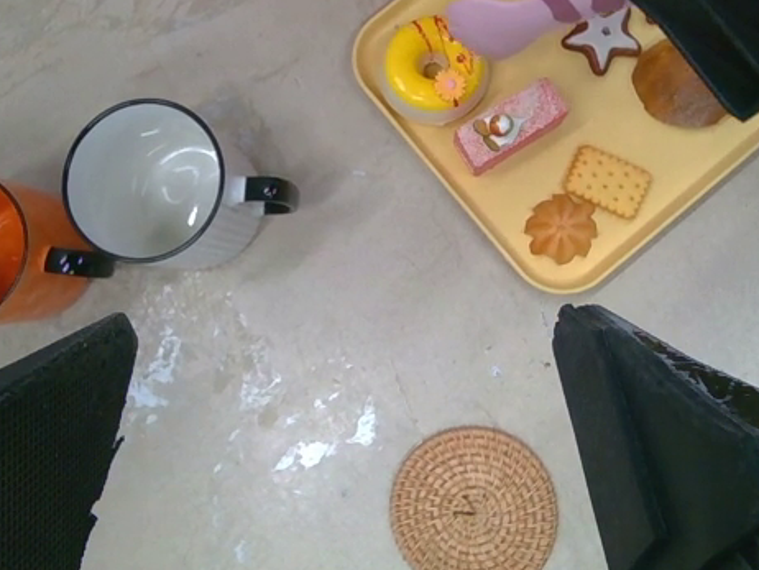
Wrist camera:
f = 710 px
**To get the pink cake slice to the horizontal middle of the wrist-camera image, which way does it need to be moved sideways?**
left

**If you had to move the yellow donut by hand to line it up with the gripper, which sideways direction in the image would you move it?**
left

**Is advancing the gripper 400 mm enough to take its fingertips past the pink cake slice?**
yes

